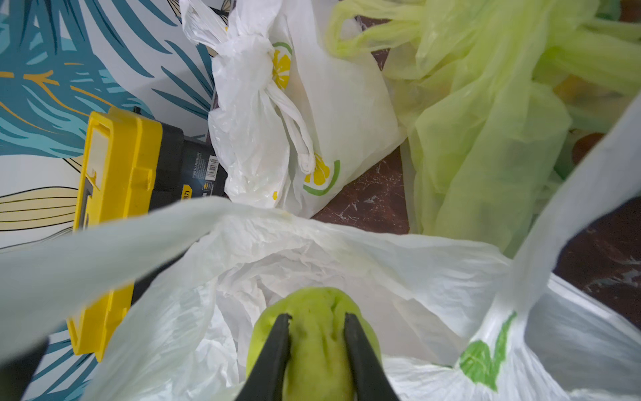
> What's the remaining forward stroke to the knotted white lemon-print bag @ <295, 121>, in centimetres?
18 cm
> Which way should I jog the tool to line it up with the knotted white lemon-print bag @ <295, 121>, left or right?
left
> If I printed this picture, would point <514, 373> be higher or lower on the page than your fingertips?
lower
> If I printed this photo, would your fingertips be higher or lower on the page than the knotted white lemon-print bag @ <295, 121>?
lower
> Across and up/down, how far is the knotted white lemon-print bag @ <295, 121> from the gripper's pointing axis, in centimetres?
left by 2 cm, then up by 5 cm
